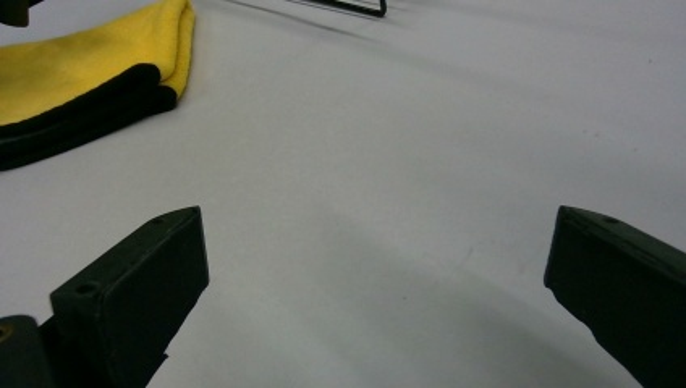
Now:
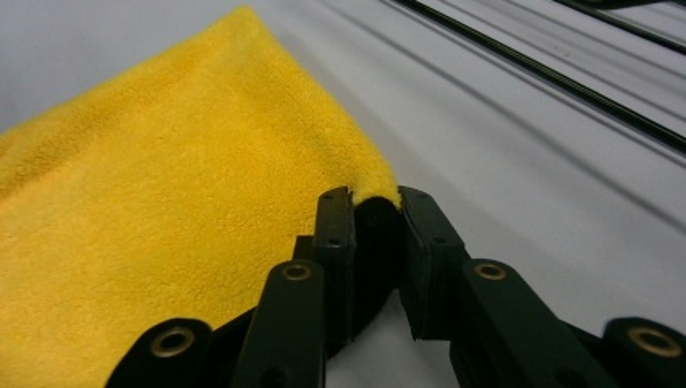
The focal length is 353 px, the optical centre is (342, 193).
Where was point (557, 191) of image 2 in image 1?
[295, 33]
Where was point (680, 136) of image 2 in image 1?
[348, 4]
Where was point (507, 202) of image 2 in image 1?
[274, 41]
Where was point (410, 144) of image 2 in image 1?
[237, 34]
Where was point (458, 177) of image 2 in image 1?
[255, 39]
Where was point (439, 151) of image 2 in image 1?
[249, 33]
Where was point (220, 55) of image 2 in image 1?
[144, 16]
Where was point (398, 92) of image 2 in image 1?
[236, 18]
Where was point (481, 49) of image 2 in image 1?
out of view
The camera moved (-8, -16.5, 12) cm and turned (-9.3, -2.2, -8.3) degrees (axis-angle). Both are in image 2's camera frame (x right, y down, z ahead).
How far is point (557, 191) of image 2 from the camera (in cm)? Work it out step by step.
Same point in image 1: (295, 33)
Lens distortion: small
Corrected for the turn = (295, 33) rotated by (9.3, 2.2, 8.3) degrees = (335, -46)
Parallax in y = -46 - 191 = -237 px
Pixels from centre = -46 - 193 = -239 px
Depth = (focal length * move down - pixels from centre * move ahead) / parallax = (353 * (-16.5) - (-239) * 12) / (-237) = (-5824.5 - (-2868)) / (-237) = -2956.5 / (-237) = 12.5 cm
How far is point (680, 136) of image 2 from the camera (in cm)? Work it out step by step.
Same point in image 1: (348, 4)
Lens distortion: small
Corrected for the turn = (348, 4) rotated by (9.3, 2.2, 8.3) degrees = (398, -74)
Parallax in x = 398 - 680 = -282 px
Pixels from centre = 398 - 342 = 56 px
Depth = (focal length * move right - pixels from centre * move ahead) / parallax = (353 * (-8) - 56 * 12) / (-282) = (-2824 - 672) / (-282) = -3496 / (-282) = 12.4 cm
